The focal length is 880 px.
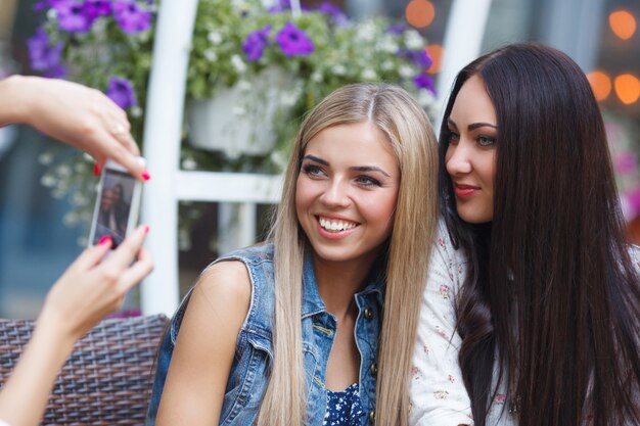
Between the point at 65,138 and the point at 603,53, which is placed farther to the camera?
the point at 603,53

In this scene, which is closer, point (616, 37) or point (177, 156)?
point (177, 156)

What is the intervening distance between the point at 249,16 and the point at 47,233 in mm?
2016

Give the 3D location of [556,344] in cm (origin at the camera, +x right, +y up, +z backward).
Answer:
(52, -29, -193)

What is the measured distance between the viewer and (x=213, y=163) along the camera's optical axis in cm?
254

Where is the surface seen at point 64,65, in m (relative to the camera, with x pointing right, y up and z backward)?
(-0.72, 0.41, -2.48)

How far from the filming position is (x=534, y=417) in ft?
6.34

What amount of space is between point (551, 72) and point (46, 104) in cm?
111

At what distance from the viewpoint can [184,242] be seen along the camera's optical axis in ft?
8.82

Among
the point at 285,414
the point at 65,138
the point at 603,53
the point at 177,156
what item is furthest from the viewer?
the point at 603,53

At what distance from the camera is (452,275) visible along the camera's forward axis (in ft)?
6.63

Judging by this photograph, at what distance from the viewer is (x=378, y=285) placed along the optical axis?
2.04 m

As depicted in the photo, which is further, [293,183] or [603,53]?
[603,53]

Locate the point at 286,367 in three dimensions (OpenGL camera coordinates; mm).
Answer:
(-70, -323, -1852)

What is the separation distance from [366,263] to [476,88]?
47cm

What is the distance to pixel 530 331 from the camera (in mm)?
1941

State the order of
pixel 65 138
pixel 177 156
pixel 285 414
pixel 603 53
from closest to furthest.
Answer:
pixel 65 138, pixel 285 414, pixel 177 156, pixel 603 53

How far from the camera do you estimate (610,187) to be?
1.97m

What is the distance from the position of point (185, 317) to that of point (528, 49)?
3.06 feet

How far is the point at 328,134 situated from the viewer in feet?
6.31

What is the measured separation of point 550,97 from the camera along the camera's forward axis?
1860 mm

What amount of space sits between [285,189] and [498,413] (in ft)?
2.25

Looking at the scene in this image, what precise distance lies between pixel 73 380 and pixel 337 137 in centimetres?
79
